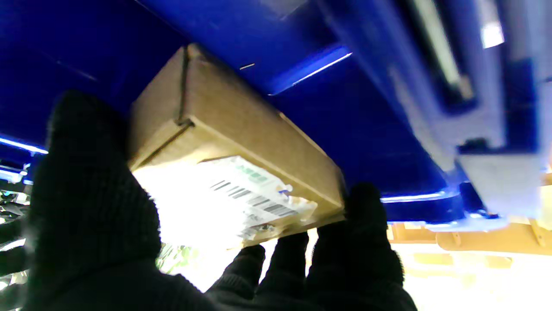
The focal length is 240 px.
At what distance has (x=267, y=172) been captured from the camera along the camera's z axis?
8.7 cm

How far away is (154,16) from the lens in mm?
186

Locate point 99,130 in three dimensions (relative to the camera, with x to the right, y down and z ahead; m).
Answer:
(-0.053, -0.011, 0.072)

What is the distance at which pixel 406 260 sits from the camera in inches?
18.53

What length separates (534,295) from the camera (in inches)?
14.07

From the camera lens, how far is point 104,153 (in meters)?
0.068

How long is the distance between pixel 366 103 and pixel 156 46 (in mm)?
170

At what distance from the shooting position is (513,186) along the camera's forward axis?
0.200 feet

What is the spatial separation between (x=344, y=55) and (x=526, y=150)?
187 millimetres

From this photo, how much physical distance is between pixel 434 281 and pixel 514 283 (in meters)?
0.114

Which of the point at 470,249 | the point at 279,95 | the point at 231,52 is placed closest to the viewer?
the point at 231,52

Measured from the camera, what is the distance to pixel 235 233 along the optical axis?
12.5 cm

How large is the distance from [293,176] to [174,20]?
0.178m

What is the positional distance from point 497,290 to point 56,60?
61.9 centimetres

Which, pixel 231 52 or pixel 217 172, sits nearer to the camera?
pixel 217 172

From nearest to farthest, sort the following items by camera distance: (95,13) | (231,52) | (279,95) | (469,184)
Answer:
(469,184) < (95,13) < (231,52) < (279,95)

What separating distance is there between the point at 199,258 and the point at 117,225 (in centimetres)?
69.1

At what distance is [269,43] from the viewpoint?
0.203m

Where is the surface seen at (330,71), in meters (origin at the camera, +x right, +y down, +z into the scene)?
(0.055, -0.085, 0.215)

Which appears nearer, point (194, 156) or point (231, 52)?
point (194, 156)

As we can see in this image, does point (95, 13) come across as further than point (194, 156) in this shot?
Yes

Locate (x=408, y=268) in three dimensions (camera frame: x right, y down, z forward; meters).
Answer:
(0.270, 0.202, 0.460)

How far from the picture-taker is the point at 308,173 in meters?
0.103
